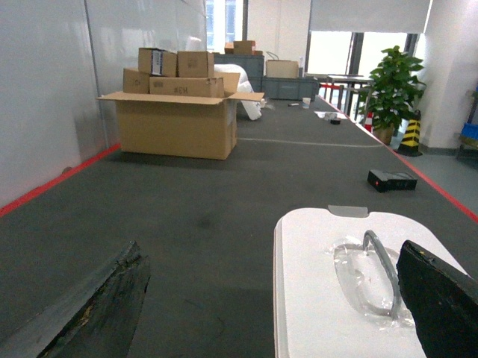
<question>How far is the box at column 195, row 63 from me, looking through this camera? Roughly is fine. Answer in a sentence.</question>
<answer>The box at column 195, row 63 is at a depth of 1165 mm.</answer>
<question>I need the length of the box at column 195, row 63. Roughly is fine. Answer in a sentence.</question>
<answer>Taking its longest dimension, the box at column 195, row 63 measures about 140 mm.</answer>
<question>Estimate how far from the lens the brown cardboard carton at column 135, row 80 is. Roughly is fine. Answer in a sentence.</question>
<answer>The z-distance from the camera to the brown cardboard carton at column 135, row 80 is 1200 mm.</answer>
